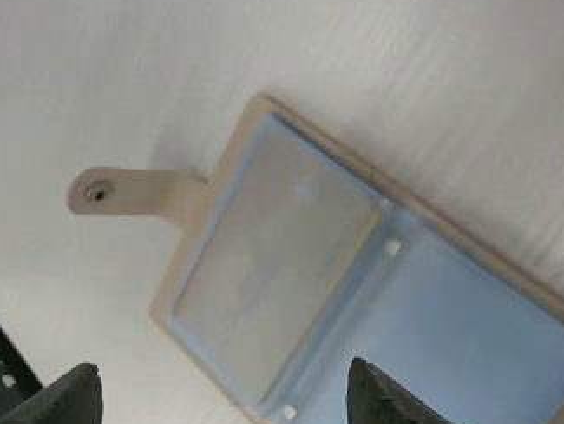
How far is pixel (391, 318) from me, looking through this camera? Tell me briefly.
About 217 millimetres.

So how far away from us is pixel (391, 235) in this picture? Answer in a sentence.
I'd estimate 219 millimetres.

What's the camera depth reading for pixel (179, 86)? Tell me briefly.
About 280 millimetres.

